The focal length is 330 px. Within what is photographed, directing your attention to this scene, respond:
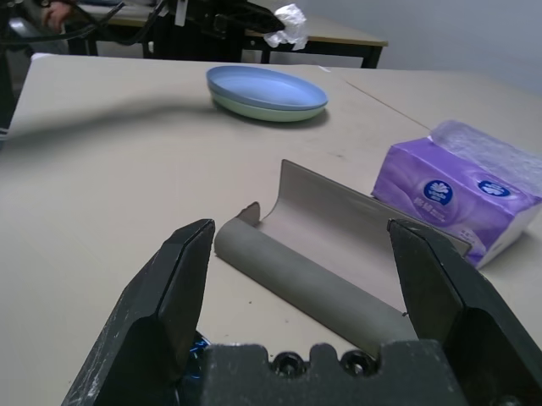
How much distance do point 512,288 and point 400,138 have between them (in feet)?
0.960

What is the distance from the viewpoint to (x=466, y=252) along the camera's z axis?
221mm

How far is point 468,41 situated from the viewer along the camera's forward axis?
1.387 m

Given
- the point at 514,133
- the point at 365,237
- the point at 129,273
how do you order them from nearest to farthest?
the point at 129,273
the point at 365,237
the point at 514,133

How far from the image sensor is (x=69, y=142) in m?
0.348

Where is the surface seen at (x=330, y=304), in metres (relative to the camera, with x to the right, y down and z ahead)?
(0.039, 0.063, 0.205)

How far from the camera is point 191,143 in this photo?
0.391 metres

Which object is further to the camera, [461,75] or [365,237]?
[461,75]

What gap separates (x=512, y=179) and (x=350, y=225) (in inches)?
5.68

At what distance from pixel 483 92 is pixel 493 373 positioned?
1.019 meters

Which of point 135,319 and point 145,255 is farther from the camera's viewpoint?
point 145,255

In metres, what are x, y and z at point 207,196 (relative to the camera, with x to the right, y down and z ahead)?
(-0.055, -0.006, 0.309)

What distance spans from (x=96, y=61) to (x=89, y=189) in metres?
0.409

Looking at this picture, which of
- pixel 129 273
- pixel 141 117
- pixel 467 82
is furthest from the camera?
pixel 467 82

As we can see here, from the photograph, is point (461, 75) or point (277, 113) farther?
point (461, 75)

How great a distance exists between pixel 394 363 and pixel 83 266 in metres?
0.218

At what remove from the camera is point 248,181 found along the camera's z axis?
13.43 inches

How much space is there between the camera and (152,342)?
0.261 ft

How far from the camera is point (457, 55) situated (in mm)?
1438

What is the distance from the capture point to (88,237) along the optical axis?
24.3cm

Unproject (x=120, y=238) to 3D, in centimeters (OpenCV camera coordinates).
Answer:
(-10.9, 2.7, 24.7)

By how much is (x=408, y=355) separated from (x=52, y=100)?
0.497 m

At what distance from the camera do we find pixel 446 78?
955 mm
